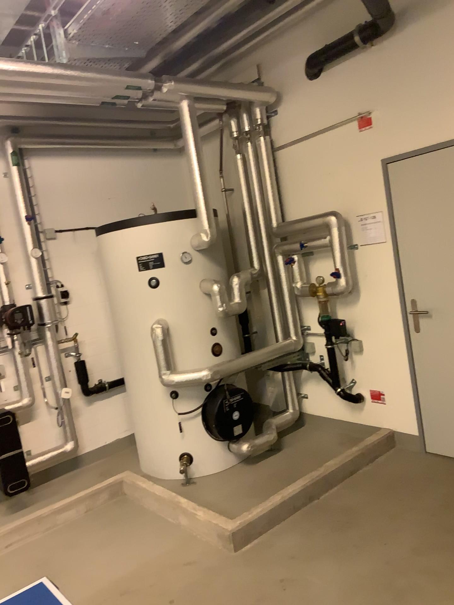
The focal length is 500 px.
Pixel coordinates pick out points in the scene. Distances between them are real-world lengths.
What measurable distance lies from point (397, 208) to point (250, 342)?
181 cm

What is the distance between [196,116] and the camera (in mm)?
4523

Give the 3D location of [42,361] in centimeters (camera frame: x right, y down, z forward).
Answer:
(-147, 53, 403)

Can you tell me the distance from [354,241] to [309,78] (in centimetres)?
119

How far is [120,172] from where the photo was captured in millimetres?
4676

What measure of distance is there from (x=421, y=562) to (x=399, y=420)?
4.49 feet

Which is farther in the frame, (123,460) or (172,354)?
(123,460)

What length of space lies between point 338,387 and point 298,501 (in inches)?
47.0

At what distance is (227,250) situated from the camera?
15.0 ft

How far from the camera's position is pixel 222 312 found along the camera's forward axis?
3811 millimetres

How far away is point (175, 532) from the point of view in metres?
3.01

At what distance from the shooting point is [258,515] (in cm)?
284

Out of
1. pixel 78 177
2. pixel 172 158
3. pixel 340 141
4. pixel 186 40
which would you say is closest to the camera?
pixel 186 40

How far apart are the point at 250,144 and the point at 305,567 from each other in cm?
303

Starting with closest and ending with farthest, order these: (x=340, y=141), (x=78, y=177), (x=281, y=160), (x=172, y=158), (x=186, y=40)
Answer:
(x=186, y=40), (x=340, y=141), (x=281, y=160), (x=78, y=177), (x=172, y=158)

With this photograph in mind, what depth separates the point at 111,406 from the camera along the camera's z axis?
4531 mm

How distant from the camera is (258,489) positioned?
3309 mm

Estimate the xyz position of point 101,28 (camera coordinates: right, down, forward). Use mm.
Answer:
(-648, -1397, 2629)

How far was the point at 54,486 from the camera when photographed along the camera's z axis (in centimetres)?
380

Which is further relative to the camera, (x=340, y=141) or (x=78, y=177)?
(x=78, y=177)

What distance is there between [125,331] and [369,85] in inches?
95.0

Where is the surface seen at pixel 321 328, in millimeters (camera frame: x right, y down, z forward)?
(753, 257, 3963)

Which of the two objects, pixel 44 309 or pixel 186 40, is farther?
pixel 44 309
